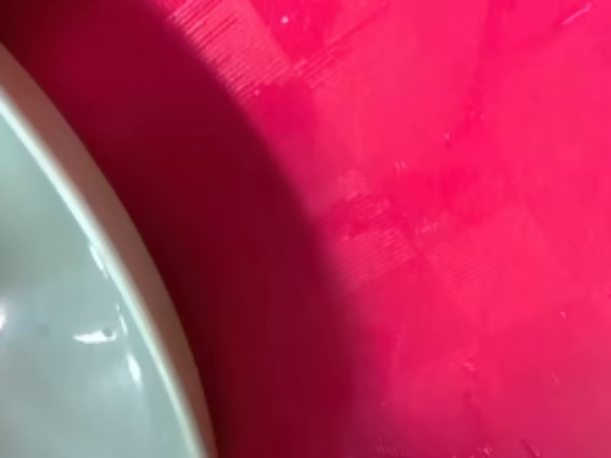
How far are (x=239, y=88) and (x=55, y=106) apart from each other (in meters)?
0.023

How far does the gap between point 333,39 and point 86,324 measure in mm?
46

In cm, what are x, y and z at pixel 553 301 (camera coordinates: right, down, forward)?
(2.7, 0.8, 8.2)

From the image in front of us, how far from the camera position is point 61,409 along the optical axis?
0.317ft

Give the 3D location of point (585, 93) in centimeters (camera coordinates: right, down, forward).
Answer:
(2.6, -1.3, 7.4)

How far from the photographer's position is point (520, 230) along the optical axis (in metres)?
0.080

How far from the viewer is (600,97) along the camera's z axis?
7.4cm

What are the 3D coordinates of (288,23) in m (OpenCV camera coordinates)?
(-0.002, -0.021, 0.077)

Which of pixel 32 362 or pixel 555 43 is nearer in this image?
pixel 555 43

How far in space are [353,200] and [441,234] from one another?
0.40 inches

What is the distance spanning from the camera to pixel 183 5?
0.257 feet

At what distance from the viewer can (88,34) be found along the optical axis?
81 millimetres

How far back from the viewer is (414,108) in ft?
0.255

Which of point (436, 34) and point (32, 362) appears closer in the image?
point (436, 34)

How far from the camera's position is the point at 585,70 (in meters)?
0.074

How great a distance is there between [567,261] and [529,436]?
0.023 m

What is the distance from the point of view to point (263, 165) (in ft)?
0.272

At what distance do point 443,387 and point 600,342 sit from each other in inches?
0.70

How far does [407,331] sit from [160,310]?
0.098ft

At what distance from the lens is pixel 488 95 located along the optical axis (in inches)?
2.99
